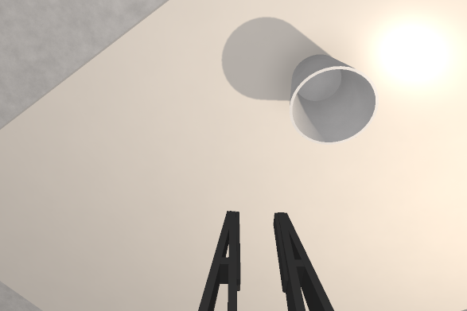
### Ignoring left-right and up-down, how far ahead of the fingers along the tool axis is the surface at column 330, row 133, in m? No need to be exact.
0.24 metres

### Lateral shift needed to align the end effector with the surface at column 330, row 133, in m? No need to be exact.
0.10 metres right

